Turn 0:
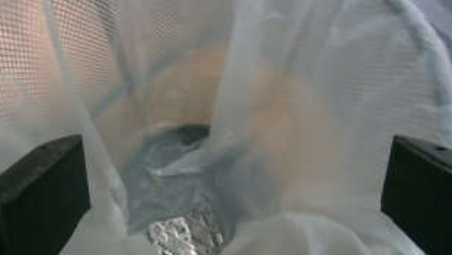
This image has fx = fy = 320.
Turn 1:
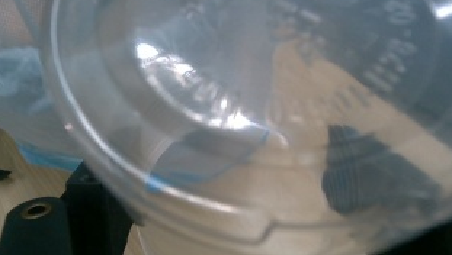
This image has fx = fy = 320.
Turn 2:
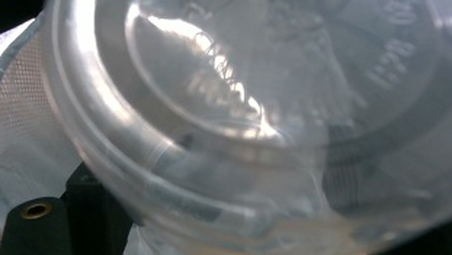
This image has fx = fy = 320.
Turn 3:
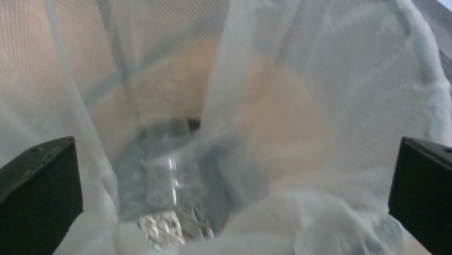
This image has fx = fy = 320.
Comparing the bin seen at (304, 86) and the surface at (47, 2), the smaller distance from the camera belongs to the surface at (47, 2).
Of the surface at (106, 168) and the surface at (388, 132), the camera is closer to the surface at (388, 132).
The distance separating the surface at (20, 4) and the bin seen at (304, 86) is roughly 19.7 centimetres.
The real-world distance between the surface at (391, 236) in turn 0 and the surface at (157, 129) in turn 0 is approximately 29.9 centimetres.
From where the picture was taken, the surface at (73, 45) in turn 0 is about 21.2 centimetres away.
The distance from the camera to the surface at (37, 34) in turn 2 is 22.1 centimetres.
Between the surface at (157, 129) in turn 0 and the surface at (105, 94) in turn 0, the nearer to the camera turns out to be the surface at (105, 94) in turn 0.
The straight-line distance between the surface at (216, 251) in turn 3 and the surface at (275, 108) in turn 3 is 18.9 centimetres.
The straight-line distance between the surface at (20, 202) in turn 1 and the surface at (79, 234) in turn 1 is 39.2 centimetres.
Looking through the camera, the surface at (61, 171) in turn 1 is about 39.9 centimetres away.
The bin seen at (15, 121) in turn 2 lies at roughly 20.9 centimetres from the camera.
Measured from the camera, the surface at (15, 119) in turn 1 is 16.2 centimetres away.
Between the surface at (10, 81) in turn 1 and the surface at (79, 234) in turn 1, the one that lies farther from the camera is the surface at (10, 81) in turn 1.
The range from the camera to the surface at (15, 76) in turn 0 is 17.3 centimetres.
